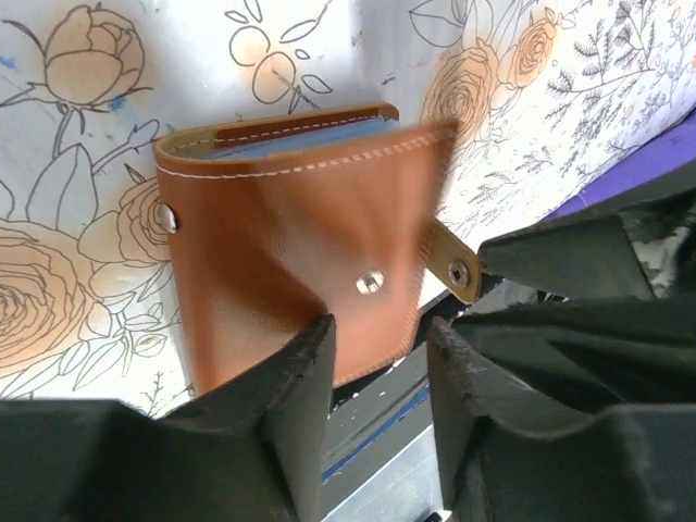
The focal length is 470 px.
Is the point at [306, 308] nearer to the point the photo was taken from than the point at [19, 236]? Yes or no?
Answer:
no
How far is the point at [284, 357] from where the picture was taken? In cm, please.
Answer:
10.6
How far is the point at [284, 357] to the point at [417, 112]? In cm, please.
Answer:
9.5
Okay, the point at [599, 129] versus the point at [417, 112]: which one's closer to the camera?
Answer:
point at [417, 112]
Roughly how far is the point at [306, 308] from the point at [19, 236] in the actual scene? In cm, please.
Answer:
7.0
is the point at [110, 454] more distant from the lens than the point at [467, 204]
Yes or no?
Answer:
no
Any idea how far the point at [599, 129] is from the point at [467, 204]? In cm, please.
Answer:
11.7
